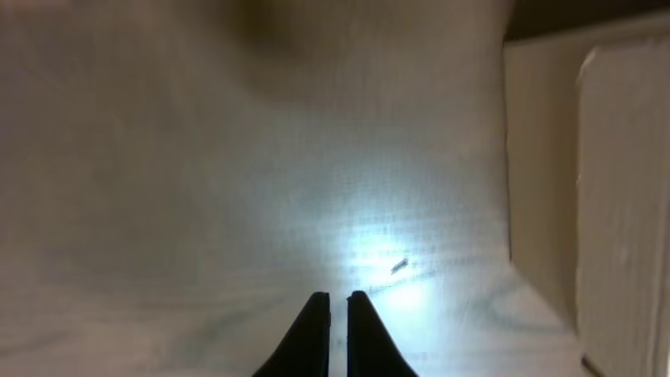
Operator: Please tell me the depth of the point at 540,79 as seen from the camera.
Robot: around 14.6 centimetres
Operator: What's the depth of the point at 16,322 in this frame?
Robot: around 21.5 centimetres
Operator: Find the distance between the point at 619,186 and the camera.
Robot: around 11.5 centimetres
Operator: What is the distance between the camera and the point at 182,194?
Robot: around 19.1 centimetres
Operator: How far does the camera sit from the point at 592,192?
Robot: around 12.8 centimetres
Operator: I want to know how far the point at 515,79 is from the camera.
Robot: around 16.9 centimetres
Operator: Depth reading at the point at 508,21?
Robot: around 16.9 centimetres
